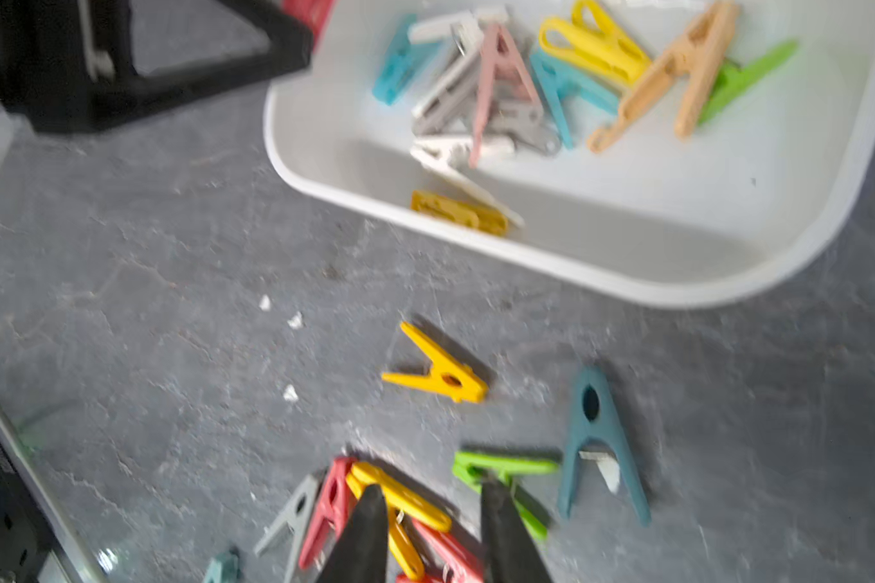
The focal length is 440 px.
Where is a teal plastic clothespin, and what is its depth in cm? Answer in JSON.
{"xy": [564, 81], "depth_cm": 22.2}
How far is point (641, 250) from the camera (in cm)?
20.0
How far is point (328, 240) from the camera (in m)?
0.281
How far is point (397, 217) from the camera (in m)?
0.183
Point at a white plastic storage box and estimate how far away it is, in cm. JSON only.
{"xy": [670, 223], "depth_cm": 19.8}
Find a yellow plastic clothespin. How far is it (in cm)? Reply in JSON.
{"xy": [602, 52], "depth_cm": 21.1}
